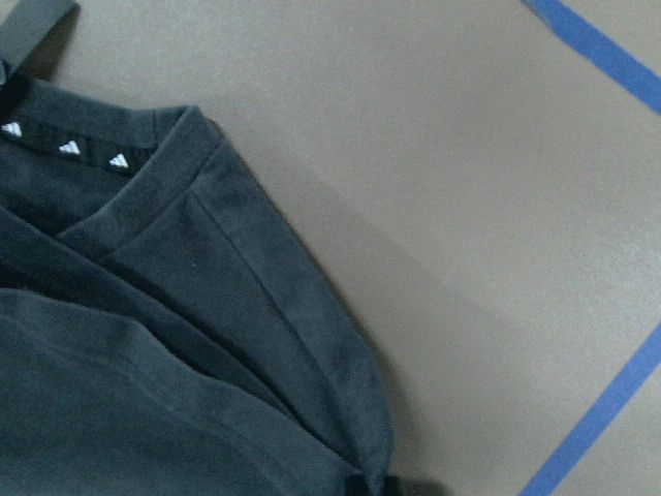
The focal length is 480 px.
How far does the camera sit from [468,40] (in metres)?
0.166

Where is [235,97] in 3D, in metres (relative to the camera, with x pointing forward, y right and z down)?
(0.171, -0.034, -0.053)

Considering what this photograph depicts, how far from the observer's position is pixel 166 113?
166 mm

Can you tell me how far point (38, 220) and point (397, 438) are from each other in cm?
15.4

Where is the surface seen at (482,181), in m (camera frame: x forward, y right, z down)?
(0.172, 0.054, -0.023)

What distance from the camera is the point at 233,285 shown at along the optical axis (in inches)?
6.73

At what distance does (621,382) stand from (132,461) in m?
0.183

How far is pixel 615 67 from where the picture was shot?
16.6cm

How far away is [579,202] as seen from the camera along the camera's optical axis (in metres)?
0.172

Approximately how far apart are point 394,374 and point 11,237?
145 mm

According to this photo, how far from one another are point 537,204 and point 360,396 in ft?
0.306

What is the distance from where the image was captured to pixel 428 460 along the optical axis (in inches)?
7.26

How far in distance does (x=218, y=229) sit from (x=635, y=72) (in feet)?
0.512

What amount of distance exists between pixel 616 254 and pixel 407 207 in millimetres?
78

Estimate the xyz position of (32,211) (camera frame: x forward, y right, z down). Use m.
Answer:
(0.169, -0.106, -0.012)

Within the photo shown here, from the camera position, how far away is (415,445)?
0.603 feet

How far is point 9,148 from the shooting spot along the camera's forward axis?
0.168 meters

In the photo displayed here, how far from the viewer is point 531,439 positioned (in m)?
0.183
